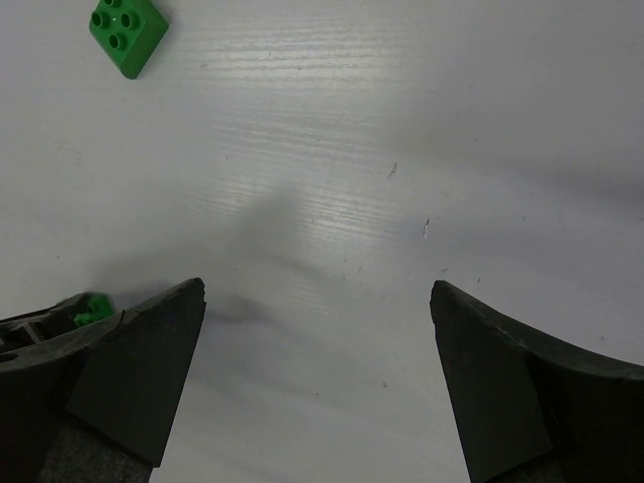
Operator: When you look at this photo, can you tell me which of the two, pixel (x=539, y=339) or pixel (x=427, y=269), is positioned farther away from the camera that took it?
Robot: Pixel (x=427, y=269)
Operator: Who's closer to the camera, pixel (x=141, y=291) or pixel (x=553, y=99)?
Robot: Pixel (x=553, y=99)
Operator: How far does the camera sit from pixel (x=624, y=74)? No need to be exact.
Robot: 17 cm
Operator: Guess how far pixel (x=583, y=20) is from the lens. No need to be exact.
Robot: 17 cm
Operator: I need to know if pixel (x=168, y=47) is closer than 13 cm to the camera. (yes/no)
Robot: No
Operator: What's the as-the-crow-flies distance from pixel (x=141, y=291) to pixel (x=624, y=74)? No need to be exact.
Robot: 35 cm
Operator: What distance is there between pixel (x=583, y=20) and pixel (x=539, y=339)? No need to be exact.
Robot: 15 cm
